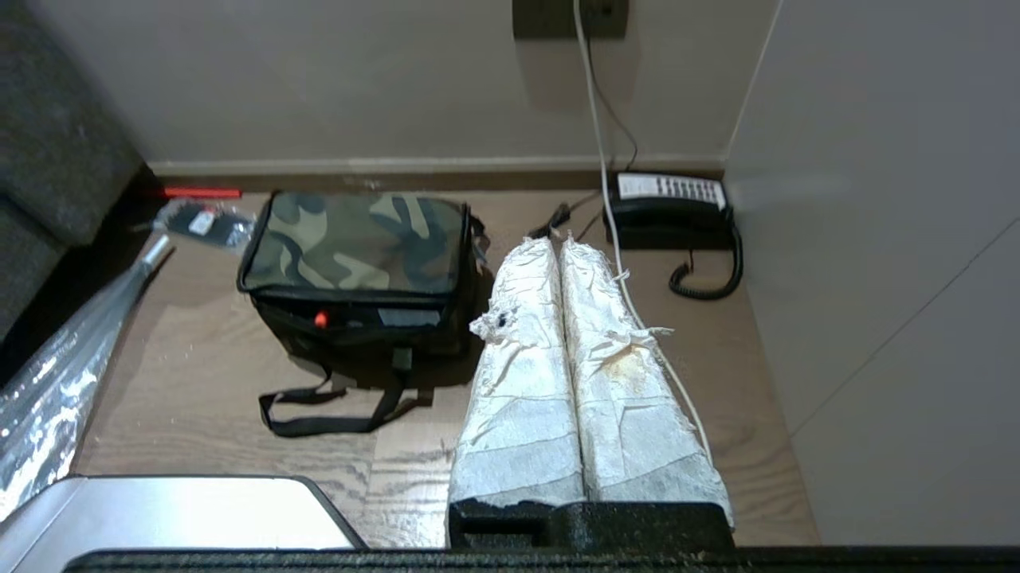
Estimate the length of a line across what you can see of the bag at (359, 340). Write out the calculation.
True size ≈ 36.0 cm
Edges: (358, 432), (362, 194)
Size in the image = √((362 - 358)² + (432 - 194)²) = 238 px
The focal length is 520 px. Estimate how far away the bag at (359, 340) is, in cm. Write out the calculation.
Distance from the camera = focal length × true size / size in the image = 520 × 36.0 / 238 = 78.7 cm
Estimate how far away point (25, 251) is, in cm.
79.3
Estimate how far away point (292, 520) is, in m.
0.453
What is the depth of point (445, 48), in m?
0.821
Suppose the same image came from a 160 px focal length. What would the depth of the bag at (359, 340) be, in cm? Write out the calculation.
Distance from the camera = focal length × true size / size in the image = 160 × 36.0 / 238 = 24.2 cm
